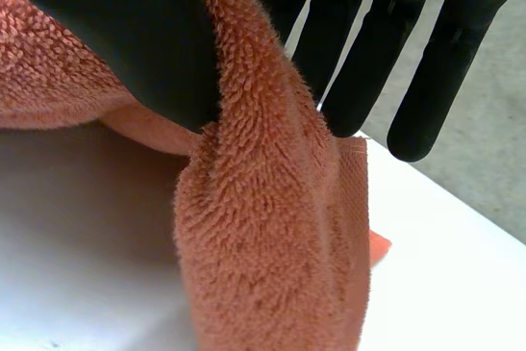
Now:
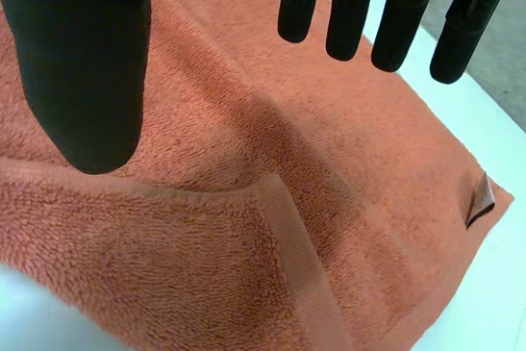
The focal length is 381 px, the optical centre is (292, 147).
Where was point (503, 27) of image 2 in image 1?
[478, 153]
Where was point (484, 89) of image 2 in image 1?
[476, 210]
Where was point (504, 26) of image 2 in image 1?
[479, 152]
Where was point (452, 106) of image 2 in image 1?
[461, 242]
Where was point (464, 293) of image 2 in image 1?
out of view
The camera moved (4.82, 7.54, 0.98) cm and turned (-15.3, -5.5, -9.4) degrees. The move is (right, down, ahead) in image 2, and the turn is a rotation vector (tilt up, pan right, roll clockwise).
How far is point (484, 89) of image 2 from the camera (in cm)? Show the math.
In image 1: (476, 210)
Lens distortion: small
With the camera's turn undone = (476, 210) rotated by (15.3, 5.5, 9.4) degrees = (514, 142)
Parallax in y = 142 - 89 = 53 px
Pixels from centre = 142 - 147 = -5 px
Depth = (focal length * move down - pixels from centre * move ahead) / parallax = (381 * 7.54 - (-5) * 0.98) / 53 = (2872.74 - (-4.9)) / 53 = 2877.64 / 53 = 54.3 cm
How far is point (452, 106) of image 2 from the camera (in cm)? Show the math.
In image 1: (461, 242)
Lens distortion: small
With the camera's turn undone = (461, 242) rotated by (15.3, 5.5, 9.4) degrees = (489, 170)
Parallax in y = 170 - 106 = 64 px
Pixels from centre = 170 - 147 = 23 px
Depth = (focal length * move down - pixels from centre * move ahead) / parallax = (381 * 7.54 - 23 * 0.98) / 64 = (2872.74 - 22.54) / 64 = 2850.2 / 64 = 44.5 cm
